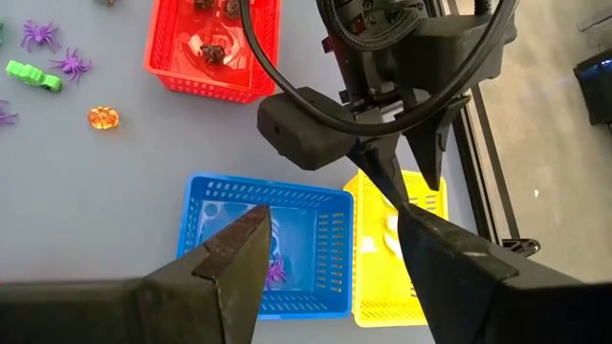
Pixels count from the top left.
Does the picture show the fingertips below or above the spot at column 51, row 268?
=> above
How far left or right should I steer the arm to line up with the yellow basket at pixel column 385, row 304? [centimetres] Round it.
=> right: 8 cm
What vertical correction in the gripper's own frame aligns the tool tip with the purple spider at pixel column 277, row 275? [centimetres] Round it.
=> down: 15 cm
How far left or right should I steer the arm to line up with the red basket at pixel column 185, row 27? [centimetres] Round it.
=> left: 14 cm
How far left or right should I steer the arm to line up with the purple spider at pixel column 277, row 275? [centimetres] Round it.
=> left: 4 cm
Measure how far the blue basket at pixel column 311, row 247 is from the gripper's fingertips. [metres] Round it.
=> 0.23 m
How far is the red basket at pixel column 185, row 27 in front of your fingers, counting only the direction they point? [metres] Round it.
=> 0.27 m
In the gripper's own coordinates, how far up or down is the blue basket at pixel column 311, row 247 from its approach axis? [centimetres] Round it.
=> down: 14 cm
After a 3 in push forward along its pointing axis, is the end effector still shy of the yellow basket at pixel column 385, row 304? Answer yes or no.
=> yes
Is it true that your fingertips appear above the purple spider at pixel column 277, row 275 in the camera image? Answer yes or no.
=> yes
